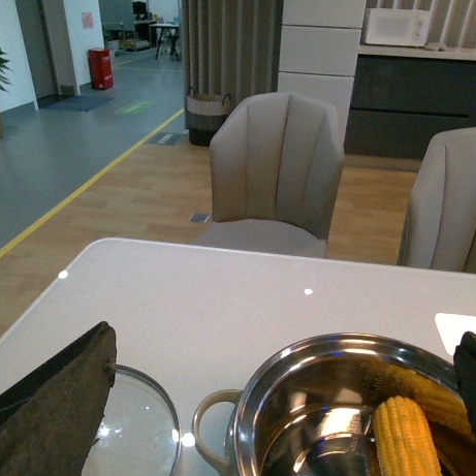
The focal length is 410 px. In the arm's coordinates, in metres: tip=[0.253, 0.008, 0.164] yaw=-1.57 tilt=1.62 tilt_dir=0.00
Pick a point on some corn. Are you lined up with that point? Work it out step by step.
Corn: pixel (404, 441)
Spot straight below the gripper: below the picture
Offset right in the picture ≈ 0.142 m
Offset up in the picture ≈ 0.169 m
Picture right, in the arm's axes = (cos(yaw), sin(yaw)) = (cos(-1.57), sin(-1.57)) = (0.001, -1.000)
Picture up, in the arm's axes = (-sin(yaw), cos(yaw)) = (1.000, 0.001)
Move = offset right * picture right + offset up * picture up = 0.142 * (0.001, -1.000) + 0.169 * (1.000, 0.001) = (0.169, -0.142) m
New position = tip + move = (0.253, 0.008) + (0.169, -0.142) = (0.422, -0.134) m
Distance to move = sqrt(0.169^2 + (-0.142)^2) = 0.221 m
Lined up (within 0.02 m)? 0.221 >= 0.02, so no
